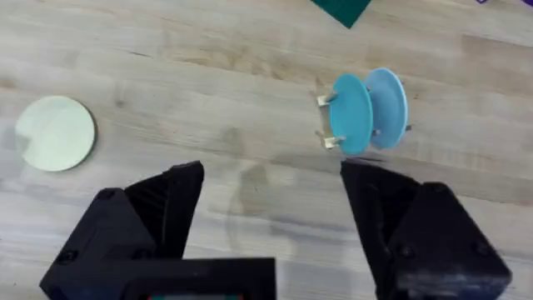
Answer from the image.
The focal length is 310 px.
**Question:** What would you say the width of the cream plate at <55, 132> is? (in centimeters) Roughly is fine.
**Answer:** 11 centimeters

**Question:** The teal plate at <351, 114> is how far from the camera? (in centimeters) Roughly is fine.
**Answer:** 43 centimeters

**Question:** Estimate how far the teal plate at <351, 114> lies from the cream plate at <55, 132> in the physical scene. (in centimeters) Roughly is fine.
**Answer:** 45 centimeters

